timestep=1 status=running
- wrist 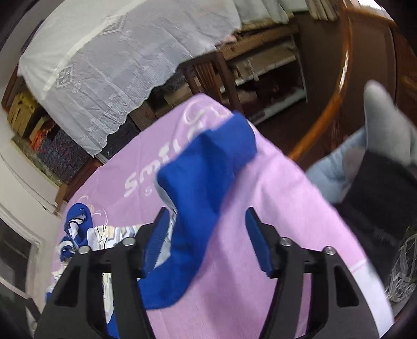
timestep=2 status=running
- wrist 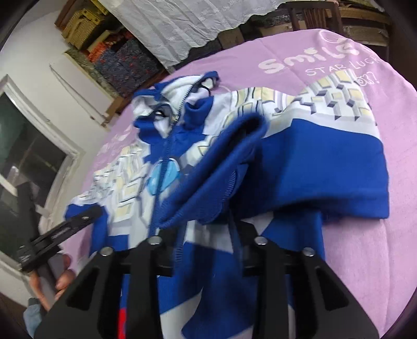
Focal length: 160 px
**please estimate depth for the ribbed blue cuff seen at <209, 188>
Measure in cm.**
About 7.0 centimeters.

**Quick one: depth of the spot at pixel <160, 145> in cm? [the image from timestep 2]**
Close to 24.9 centimeters.

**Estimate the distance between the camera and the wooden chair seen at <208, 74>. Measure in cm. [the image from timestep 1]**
Approximately 68.8 centimeters.

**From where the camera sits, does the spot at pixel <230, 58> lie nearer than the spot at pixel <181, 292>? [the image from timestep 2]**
no

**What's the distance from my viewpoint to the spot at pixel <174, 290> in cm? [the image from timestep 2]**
I'd estimate 11.3 centimeters.

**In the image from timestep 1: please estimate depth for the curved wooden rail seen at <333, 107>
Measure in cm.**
About 29.1 centimeters.

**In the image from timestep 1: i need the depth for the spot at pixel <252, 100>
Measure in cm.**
117.1 centimeters from the camera.

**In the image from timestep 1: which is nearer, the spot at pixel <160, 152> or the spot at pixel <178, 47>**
Pretty sure it's the spot at pixel <160, 152>.

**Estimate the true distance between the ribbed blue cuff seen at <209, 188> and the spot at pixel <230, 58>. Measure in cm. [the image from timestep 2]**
Around 42.5 centimeters.

